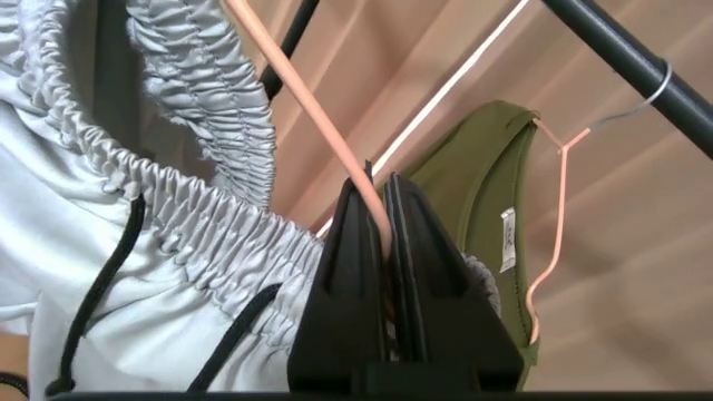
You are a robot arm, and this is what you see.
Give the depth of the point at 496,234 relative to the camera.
33.9 centimeters
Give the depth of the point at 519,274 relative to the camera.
31.1 centimeters
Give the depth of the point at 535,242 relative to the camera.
55.3 centimeters
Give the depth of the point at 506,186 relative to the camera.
35.5 centimeters
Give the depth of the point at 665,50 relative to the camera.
38.0 centimeters
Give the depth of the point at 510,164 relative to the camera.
36.4 centimeters
